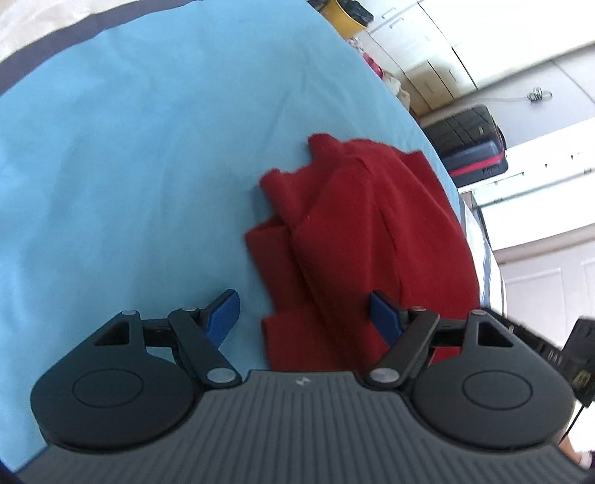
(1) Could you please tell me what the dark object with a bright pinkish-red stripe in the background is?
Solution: It appears to be a suitcase.
(2) Find the real distance, not the image one, between the black suitcase at 472,145 and the light blue bedsheet at 130,168.
Solution: approximately 120.5 centimeters
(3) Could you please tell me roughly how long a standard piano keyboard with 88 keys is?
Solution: A standard 88-key piano keyboard is roughly 1.2 metres long.
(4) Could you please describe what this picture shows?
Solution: A black robotic gripper is held over a crumpled dark red piece of fabric on a light blue sheet, with a dark suitcase and white furnishings in the background.
(5) Out of the point at 373,48 and the light blue bedsheet at 130,168, which is closer in?
Solution: the light blue bedsheet at 130,168
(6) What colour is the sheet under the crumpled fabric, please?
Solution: Light blue.
